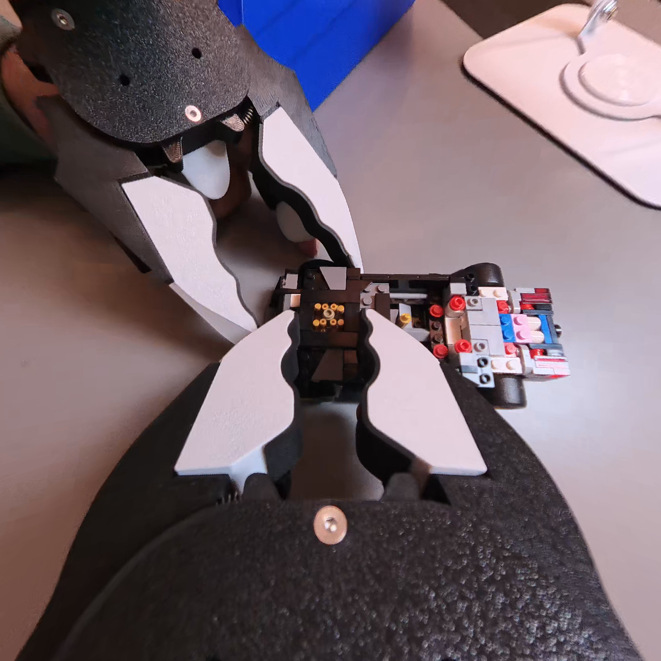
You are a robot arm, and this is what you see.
distance camera to the spot at pixel (641, 448) (metres): 0.149
sensor-to-spot at pixel (644, 447) distance (metres): 0.149
lens-to-spot at pixel (45, 133) distance (metres): 0.133
the spot at pixel (514, 305) depth value (metres): 0.149
depth order the spot at pixel (169, 12) vs the spot at pixel (1, 300) - farther: spot at pixel (1, 300)
the spot at pixel (198, 322) depth value (metres): 0.177
